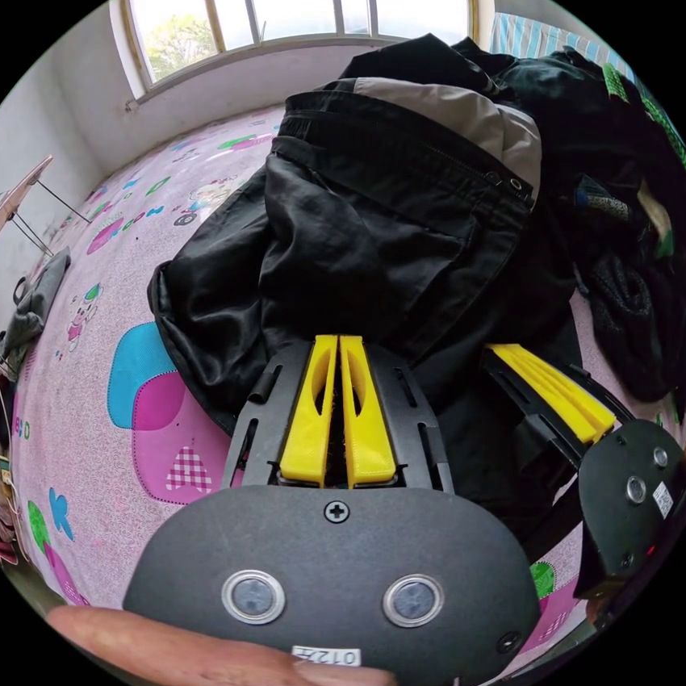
Prompt: The surface at (232,264) — depth (centimeters)? Return JSON.
Response: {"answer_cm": 19.4}

Prompt: I'd like the distance from the camera to the surface at (156,374). Use centimeters. Return JSON.
Response: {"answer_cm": 19.3}

Prompt: What's the 3D distance the surface at (265,472) to the surface at (370,162) (centimeters)? Return JSON.
Response: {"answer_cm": 24.8}

Prompt: Depth-wise, which is further back, the surface at (183,274) or the surface at (422,271)? Return JSON.
Response: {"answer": "surface at (183,274)"}

